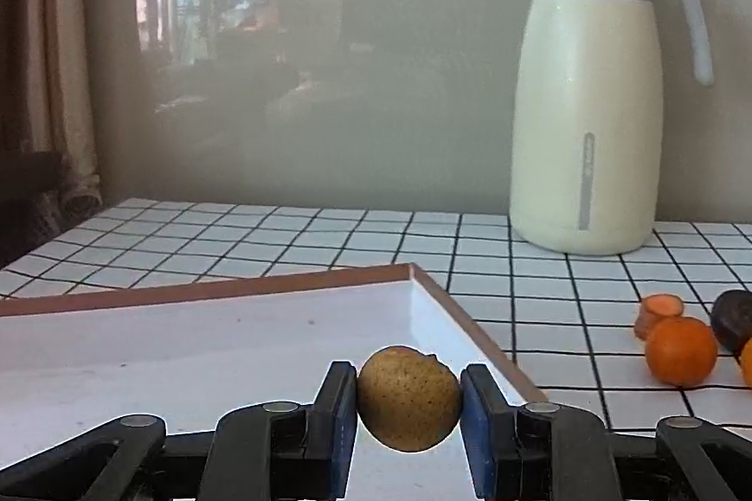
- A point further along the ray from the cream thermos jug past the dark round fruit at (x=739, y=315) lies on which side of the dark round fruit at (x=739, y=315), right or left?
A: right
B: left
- A
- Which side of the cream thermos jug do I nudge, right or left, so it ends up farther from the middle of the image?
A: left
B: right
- A
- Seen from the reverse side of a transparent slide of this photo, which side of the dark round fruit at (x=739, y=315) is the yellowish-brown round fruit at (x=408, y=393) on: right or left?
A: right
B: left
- A
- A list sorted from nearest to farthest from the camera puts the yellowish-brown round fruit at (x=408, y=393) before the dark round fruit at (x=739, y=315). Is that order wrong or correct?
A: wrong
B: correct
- B
